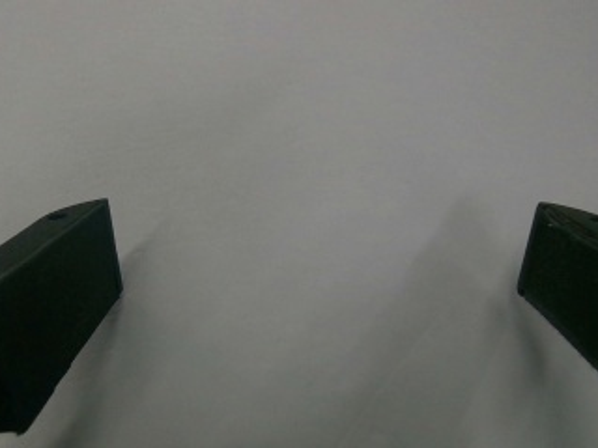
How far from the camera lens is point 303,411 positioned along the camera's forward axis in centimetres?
9.1

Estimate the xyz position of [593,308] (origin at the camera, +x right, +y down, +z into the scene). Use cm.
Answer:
(5.2, 1.5, 7.2)

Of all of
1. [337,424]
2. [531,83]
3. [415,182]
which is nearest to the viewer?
[337,424]

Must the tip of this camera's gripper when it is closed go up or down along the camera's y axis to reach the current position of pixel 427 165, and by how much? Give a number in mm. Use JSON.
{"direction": "up", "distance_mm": 20}

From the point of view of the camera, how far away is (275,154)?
121 mm

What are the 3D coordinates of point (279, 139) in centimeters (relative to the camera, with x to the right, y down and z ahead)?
(-0.6, -2.6, 12.3)

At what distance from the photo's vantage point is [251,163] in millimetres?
118

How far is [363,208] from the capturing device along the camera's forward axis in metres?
0.12

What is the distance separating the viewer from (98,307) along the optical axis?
80 millimetres

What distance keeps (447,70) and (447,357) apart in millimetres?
97

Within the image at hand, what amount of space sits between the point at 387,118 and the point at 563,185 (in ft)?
0.19

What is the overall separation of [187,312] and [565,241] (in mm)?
83

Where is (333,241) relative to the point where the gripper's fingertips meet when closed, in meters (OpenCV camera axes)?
(0.001, 0.003, -0.002)

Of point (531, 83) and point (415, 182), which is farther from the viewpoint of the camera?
point (531, 83)

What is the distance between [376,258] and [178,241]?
0.05 metres

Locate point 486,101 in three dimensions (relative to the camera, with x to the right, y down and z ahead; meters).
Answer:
(0.063, -0.041, 0.136)

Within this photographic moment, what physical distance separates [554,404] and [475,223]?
48 millimetres

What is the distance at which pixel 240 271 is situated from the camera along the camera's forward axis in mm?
104

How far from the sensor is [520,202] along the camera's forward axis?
4.73 inches

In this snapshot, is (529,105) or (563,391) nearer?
(563,391)

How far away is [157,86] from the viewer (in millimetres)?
128

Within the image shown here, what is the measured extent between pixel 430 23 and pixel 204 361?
0.14 m

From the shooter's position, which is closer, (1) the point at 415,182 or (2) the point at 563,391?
(2) the point at 563,391

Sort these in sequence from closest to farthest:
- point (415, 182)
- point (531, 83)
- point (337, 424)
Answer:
point (337, 424), point (415, 182), point (531, 83)

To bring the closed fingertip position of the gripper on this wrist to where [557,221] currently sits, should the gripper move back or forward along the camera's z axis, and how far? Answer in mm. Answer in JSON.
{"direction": "back", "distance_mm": 31}

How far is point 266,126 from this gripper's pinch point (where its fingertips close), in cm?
3.9

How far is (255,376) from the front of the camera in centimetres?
9.3
